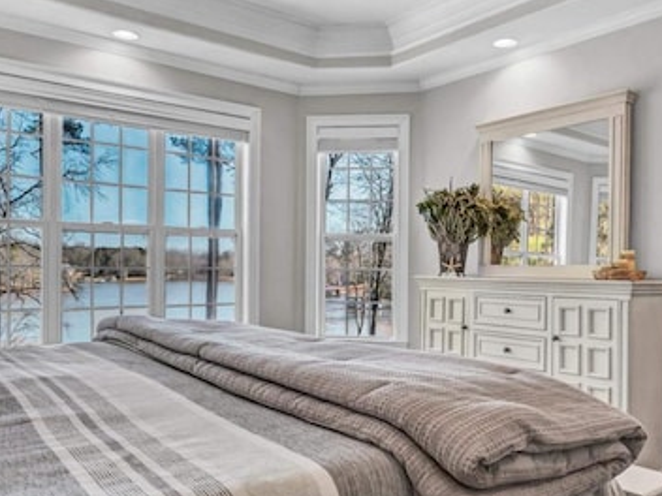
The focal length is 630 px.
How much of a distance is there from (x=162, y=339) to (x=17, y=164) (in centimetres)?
244

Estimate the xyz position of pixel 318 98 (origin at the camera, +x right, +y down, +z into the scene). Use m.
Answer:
(-0.08, -1.17, 4.99)

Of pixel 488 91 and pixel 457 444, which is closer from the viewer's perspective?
pixel 457 444

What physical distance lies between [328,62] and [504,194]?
63.6 inches

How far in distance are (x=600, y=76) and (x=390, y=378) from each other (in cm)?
300

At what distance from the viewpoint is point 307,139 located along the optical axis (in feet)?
16.4

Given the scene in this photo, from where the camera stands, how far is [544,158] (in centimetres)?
388

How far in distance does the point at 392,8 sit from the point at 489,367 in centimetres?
333

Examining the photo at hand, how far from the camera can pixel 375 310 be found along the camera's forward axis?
4.92 metres

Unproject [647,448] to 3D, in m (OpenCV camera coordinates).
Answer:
(1.61, 1.01, 3.03)

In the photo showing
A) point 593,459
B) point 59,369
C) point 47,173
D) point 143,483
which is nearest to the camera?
point 143,483

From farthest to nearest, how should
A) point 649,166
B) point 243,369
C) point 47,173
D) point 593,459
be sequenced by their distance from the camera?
1. point 47,173
2. point 649,166
3. point 243,369
4. point 593,459

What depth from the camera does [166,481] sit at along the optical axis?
938 millimetres

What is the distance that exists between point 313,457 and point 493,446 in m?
0.30

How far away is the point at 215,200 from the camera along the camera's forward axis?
15.5 feet

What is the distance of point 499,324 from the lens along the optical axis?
364 cm

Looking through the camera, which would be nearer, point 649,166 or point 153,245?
point 649,166

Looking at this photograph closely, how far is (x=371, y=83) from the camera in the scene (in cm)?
487

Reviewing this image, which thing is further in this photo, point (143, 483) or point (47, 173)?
point (47, 173)

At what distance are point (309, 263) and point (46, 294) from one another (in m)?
1.85

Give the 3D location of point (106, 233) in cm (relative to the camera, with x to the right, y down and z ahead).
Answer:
(-146, -9, 427)

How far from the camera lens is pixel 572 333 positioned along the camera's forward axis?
3.22 metres

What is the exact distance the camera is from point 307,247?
498cm
